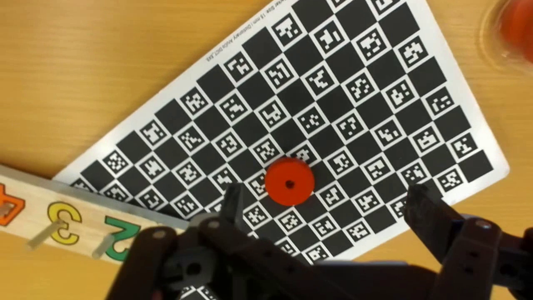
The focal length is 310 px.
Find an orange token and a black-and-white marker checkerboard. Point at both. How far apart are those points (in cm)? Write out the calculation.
Orange token: at (289, 178), depth ≈ 22.3 cm
Black-and-white marker checkerboard: at (332, 88), depth ≈ 21.1 cm
Gap across the image ≈ 6.9 cm
Depth gap = 22.3 - 21.1 = 1.2 cm
Straight-line distance = √(gap across the image² + depth gap²) = √(6.9² + 1.2²) = 7.0 cm
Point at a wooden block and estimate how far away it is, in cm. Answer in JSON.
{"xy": [41, 202], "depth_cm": 23.3}
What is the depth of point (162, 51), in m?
0.209
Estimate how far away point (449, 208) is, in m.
0.129
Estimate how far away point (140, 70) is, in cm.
21.4
